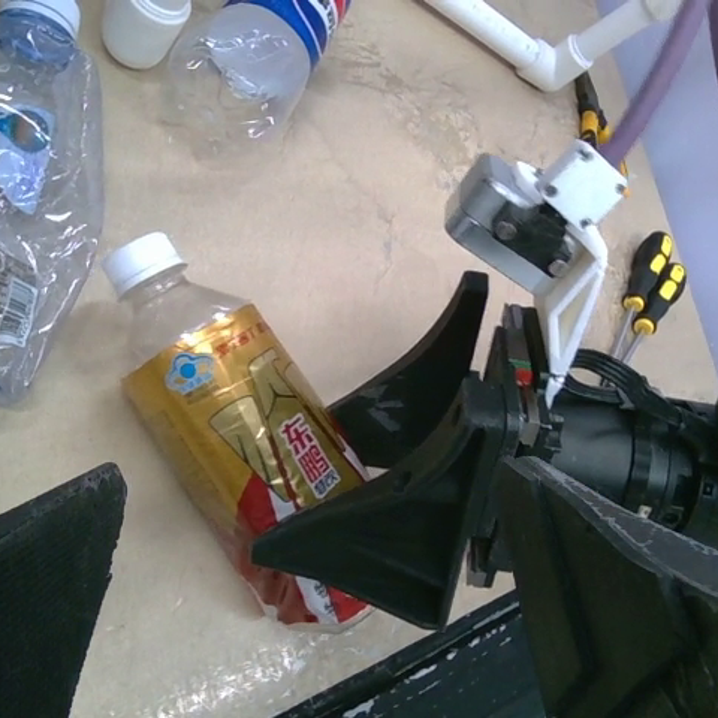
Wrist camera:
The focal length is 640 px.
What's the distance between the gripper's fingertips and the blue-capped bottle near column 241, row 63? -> 249 millimeters
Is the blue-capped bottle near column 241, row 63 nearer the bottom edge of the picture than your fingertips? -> no
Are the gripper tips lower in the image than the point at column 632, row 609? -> no
